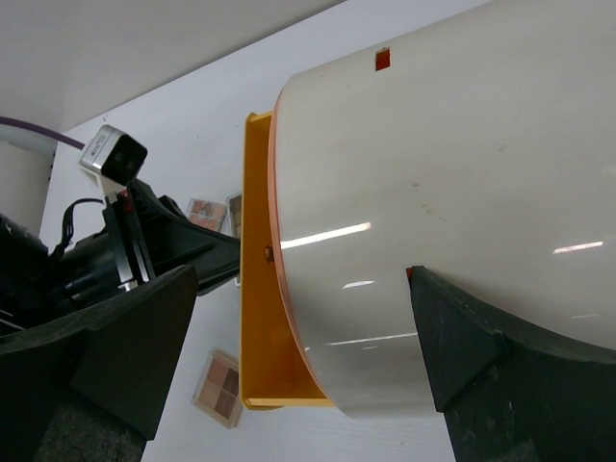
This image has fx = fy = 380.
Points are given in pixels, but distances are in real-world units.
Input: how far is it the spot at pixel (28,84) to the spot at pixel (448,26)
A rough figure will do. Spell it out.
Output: seven hundred seventy-eight millimetres
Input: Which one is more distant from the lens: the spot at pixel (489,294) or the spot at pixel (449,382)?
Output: the spot at pixel (489,294)
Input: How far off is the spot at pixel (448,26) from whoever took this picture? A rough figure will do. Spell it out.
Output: one hundred seventy millimetres
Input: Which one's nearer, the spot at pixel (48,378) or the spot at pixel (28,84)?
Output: the spot at pixel (48,378)
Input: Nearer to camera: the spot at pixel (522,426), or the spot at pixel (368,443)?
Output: the spot at pixel (522,426)
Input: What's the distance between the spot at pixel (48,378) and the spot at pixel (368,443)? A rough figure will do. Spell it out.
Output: three hundred fifty-seven millimetres
